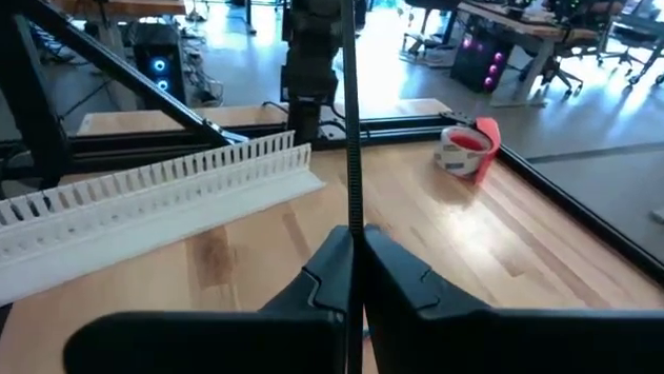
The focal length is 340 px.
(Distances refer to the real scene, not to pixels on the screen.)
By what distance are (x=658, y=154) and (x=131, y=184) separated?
3.40m

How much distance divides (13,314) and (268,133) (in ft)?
1.32

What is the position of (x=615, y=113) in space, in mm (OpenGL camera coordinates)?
(2547, 662, -3049)

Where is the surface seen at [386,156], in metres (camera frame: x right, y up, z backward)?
(0.092, 0.052, -0.580)

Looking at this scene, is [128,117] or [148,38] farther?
[148,38]

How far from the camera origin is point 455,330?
1.70 inches

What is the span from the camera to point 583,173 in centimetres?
211.8

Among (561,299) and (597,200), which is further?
(597,200)

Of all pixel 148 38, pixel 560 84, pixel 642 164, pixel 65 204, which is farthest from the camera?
pixel 560 84

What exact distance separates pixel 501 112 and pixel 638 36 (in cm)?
165.7

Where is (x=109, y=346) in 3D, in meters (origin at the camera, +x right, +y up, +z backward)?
(-0.023, -0.017, -0.036)

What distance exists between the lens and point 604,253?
1.563ft

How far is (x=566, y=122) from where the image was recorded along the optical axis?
2.69 metres

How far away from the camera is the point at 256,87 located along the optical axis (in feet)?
8.33

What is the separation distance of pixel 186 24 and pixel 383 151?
3480 mm

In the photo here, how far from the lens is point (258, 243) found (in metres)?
0.39

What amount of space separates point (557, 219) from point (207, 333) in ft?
1.97

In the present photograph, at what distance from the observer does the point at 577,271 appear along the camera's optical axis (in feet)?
1.44

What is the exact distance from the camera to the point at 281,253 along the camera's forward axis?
1.251 feet

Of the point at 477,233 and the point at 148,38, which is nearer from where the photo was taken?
the point at 477,233

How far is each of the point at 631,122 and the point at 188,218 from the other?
12.468 feet

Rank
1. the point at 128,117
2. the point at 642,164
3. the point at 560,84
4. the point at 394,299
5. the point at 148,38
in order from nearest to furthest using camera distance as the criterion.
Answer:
the point at 394,299, the point at 128,117, the point at 148,38, the point at 642,164, the point at 560,84

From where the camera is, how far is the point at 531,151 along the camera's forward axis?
2231 millimetres
